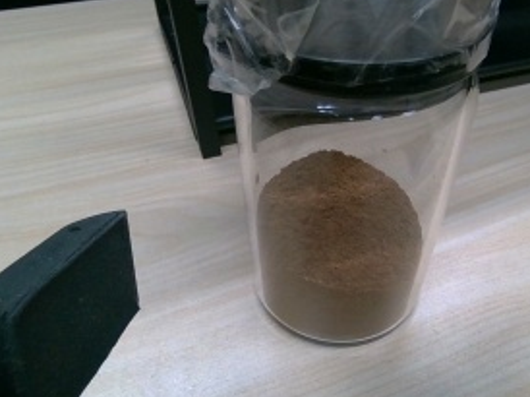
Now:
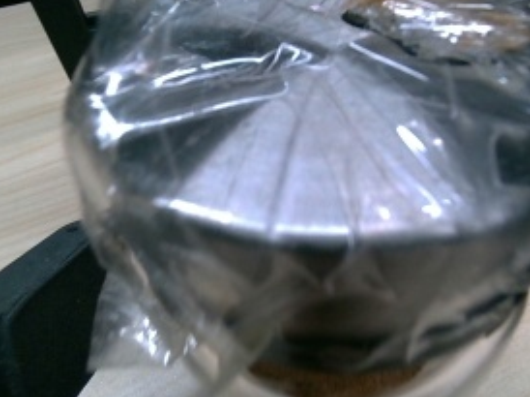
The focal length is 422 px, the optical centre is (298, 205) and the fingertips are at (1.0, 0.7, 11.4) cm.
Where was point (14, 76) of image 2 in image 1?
[107, 47]
